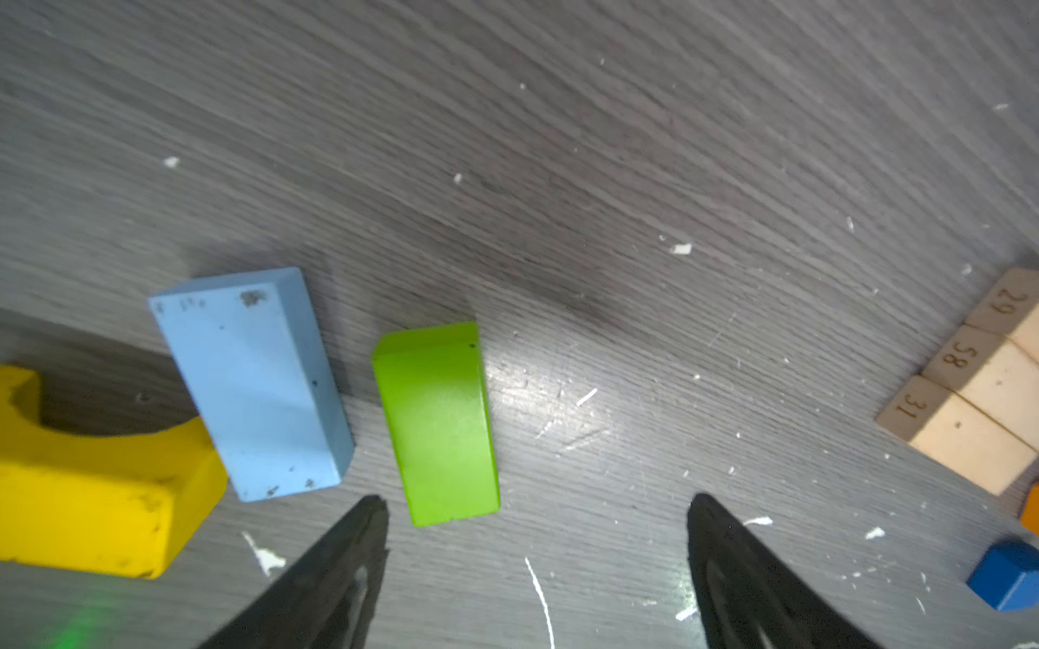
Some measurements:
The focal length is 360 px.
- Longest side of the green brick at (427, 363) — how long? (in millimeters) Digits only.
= 61
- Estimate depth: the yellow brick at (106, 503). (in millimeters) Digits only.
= 84
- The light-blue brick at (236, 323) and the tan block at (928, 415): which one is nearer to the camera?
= light-blue brick
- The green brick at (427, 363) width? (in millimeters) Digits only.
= 29
